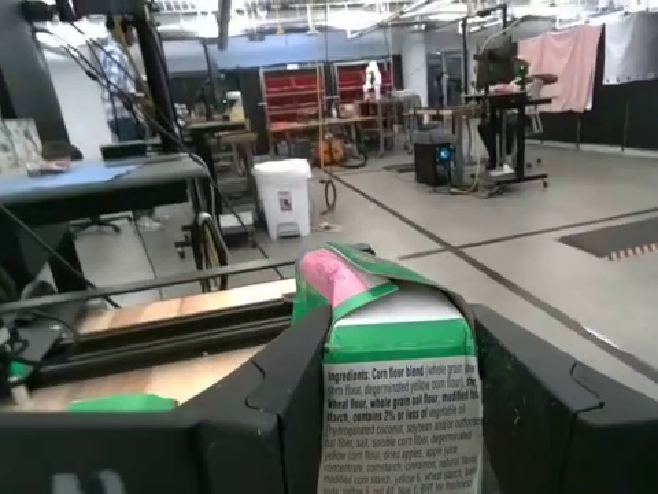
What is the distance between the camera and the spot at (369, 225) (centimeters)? approx. 366.6 cm
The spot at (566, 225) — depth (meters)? approx. 3.133 m
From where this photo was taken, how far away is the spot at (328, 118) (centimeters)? approx. 540.3 cm
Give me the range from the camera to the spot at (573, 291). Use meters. approx. 2.229 m
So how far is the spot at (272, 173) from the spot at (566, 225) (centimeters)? approx. 221.2 cm
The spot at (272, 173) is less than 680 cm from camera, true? yes
